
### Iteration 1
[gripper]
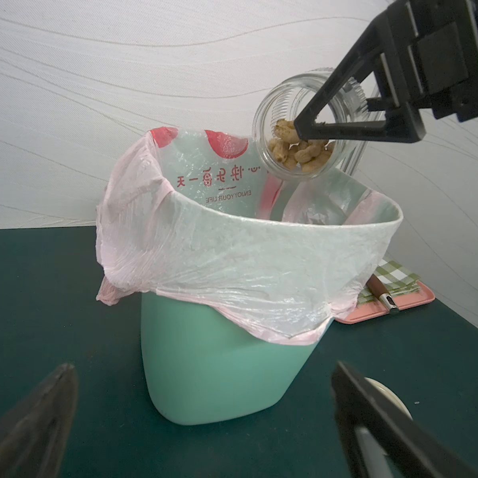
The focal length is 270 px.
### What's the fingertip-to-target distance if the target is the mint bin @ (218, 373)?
16.0 cm.


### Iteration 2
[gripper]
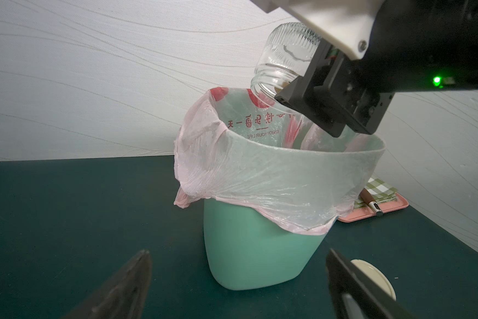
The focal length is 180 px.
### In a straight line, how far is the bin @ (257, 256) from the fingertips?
16.5 cm.


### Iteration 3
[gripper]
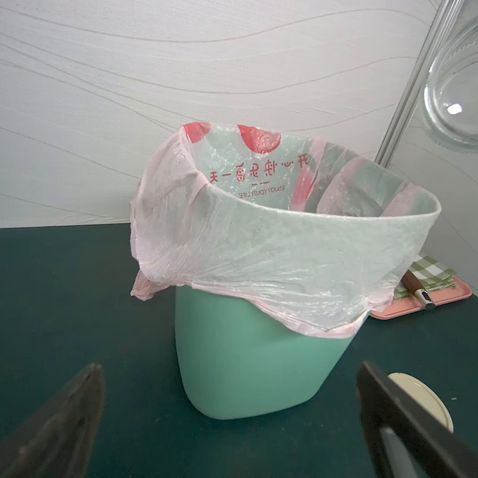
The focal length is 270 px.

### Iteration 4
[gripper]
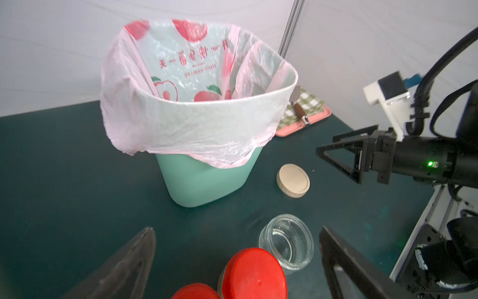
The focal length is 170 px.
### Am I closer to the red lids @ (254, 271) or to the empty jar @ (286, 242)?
The red lids.


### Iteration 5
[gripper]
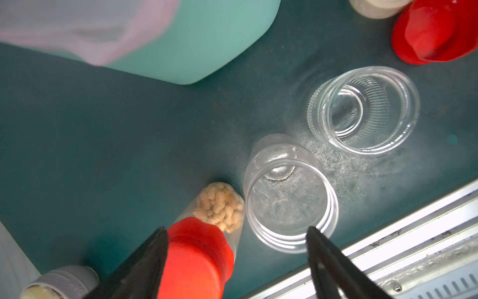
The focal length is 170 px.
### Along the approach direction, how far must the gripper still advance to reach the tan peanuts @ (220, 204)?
8.5 cm.

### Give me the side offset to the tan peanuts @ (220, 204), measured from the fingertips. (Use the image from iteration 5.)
Left 2.0 cm.

